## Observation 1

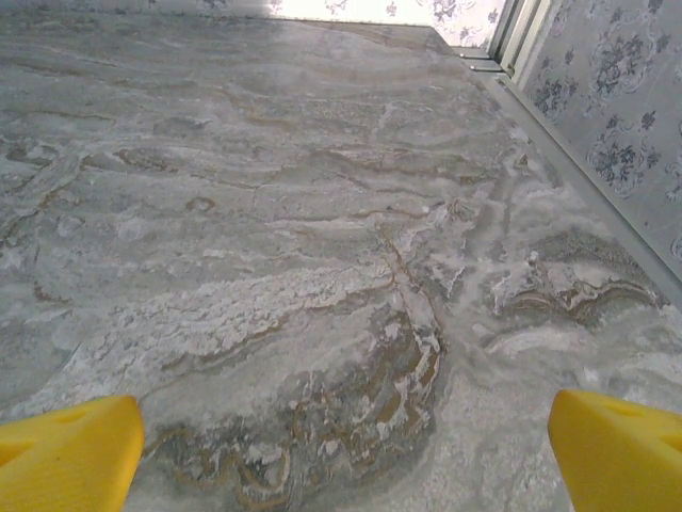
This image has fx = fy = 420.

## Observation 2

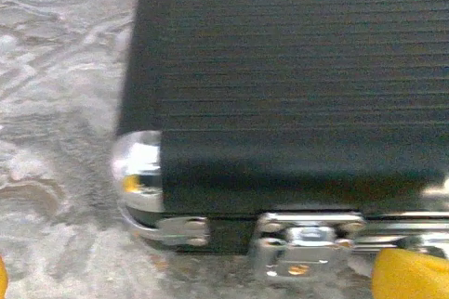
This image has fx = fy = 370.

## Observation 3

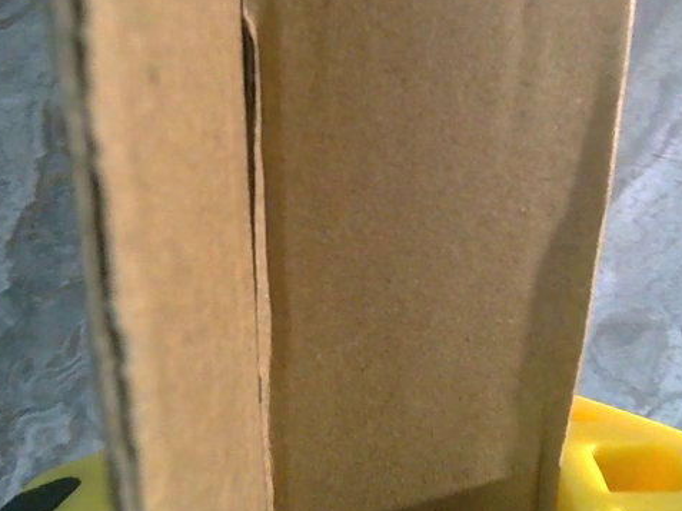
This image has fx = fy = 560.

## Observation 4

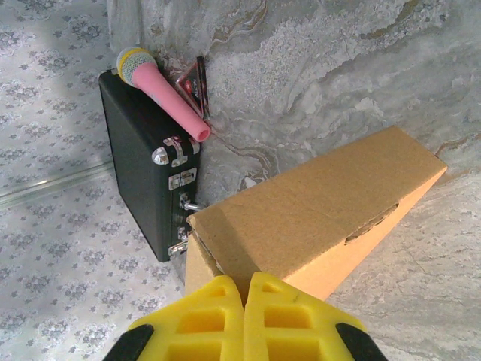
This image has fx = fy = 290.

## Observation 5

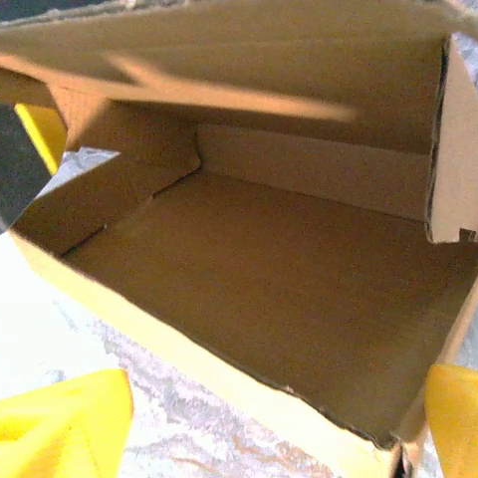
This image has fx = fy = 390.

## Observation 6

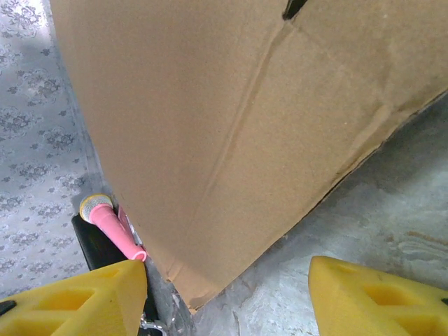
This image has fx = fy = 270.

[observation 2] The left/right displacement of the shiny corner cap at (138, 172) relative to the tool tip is 1.2 cm to the left.
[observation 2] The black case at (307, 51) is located 6.9 cm from the end effector's fingertips.
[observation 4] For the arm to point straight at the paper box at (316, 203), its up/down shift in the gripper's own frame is 1.1 cm up.
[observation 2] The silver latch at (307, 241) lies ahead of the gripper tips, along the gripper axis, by 0.6 cm.
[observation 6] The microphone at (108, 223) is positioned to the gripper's left.
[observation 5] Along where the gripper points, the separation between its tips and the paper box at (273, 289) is 10.5 cm.
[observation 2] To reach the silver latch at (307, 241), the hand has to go right.
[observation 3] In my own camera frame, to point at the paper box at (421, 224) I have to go up.
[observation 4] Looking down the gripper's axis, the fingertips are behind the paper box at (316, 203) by 3.8 cm.
